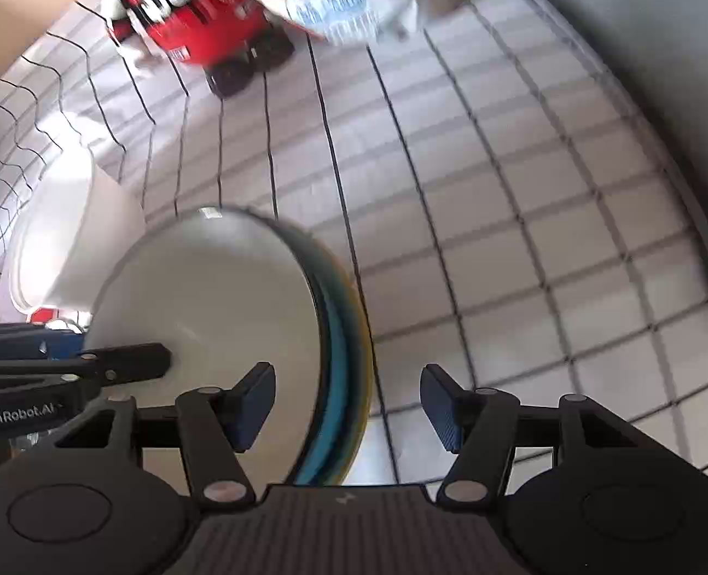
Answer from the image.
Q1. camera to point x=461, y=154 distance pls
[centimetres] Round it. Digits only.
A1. 23

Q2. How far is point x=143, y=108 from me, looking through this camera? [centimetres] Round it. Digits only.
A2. 37

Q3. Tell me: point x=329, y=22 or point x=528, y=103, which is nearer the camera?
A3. point x=528, y=103

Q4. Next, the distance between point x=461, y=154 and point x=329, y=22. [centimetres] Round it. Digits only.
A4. 15

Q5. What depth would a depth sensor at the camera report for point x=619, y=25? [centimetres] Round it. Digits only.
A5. 15

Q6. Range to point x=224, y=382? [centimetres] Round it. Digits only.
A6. 17

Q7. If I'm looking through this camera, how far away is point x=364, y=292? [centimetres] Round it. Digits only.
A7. 23

